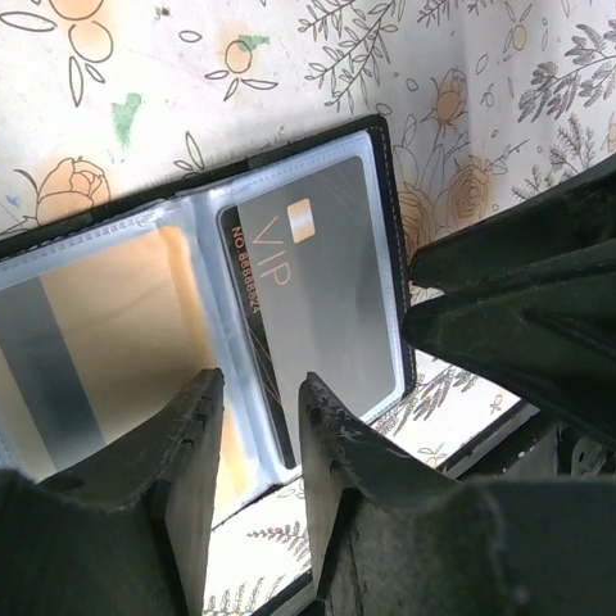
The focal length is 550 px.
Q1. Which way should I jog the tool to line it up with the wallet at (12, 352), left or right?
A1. From what I can see, left.

